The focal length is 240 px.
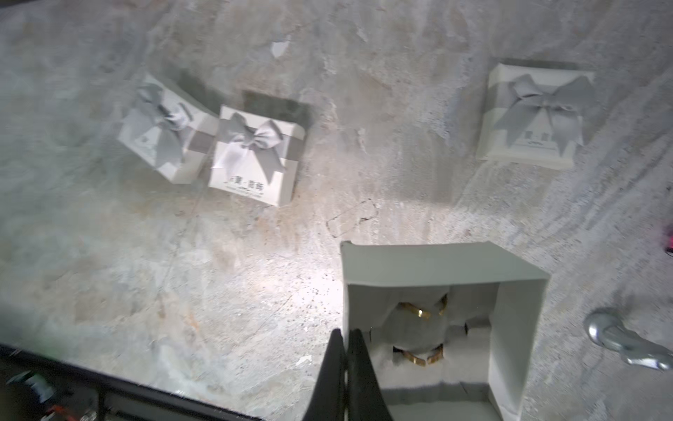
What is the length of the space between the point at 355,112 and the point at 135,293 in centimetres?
33.5

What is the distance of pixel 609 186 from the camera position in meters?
0.219

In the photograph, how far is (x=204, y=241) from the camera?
0.275m

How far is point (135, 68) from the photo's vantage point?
0.879 feet

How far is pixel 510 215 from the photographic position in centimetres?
23.2

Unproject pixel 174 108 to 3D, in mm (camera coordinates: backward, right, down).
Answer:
(-222, -158, -87)

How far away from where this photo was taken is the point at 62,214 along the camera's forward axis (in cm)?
29.9

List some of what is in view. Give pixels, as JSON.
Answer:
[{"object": "lift-off lid box", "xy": [437, 268]}]

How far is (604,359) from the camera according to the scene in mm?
231

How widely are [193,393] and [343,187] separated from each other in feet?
1.001

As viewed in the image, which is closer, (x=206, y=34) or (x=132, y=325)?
(x=206, y=34)

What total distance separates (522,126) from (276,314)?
0.985ft

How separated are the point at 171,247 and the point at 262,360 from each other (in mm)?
165

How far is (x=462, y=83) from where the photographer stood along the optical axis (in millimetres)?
227

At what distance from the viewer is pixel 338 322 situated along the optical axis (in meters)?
0.262

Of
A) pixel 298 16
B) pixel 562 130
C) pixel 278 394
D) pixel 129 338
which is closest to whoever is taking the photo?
pixel 562 130

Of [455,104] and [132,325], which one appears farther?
[132,325]

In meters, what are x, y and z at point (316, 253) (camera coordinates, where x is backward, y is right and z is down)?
(-0.259, -0.028, 0.046)
